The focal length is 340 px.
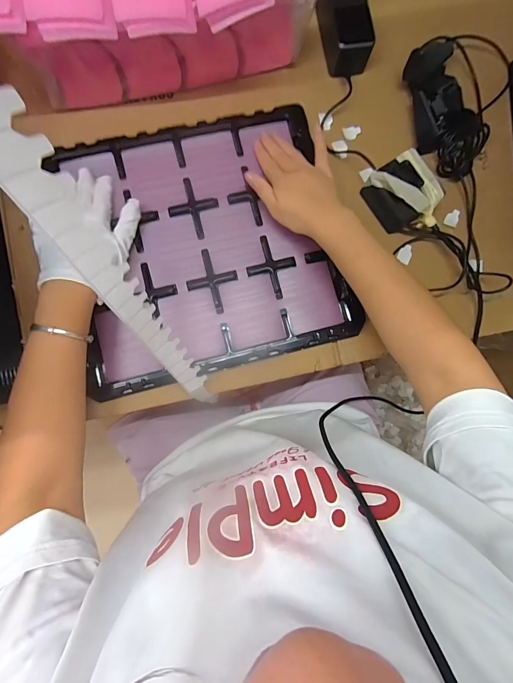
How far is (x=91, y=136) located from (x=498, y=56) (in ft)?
1.952

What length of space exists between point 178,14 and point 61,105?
0.202 metres

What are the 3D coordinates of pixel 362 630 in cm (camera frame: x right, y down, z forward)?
(6.1, 16.7, 19.4)

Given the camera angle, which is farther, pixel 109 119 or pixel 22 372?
pixel 109 119

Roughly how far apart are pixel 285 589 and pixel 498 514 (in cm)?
15.3

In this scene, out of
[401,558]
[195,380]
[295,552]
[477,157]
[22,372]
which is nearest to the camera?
[401,558]

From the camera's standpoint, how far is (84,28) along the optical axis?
33.3 cm

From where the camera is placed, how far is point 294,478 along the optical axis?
30.4cm

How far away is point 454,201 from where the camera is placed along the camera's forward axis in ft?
1.568

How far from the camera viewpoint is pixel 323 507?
0.269m

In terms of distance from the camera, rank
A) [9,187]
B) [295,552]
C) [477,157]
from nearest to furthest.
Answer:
1. [9,187]
2. [295,552]
3. [477,157]

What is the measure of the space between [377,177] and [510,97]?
0.891 feet

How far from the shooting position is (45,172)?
16.0 cm

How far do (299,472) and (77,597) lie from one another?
0.196 m

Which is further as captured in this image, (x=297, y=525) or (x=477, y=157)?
(x=477, y=157)

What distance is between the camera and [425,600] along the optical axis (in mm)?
194

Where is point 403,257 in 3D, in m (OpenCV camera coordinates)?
(0.205, -0.117, 0.467)

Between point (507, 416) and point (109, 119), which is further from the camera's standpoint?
point (109, 119)

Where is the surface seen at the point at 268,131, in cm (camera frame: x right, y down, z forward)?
(1.6, -29.4, 46.8)

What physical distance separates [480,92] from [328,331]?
0.427 metres

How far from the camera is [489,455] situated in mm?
256

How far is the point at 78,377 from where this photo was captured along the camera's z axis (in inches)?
14.52

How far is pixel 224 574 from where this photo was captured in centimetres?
23.5
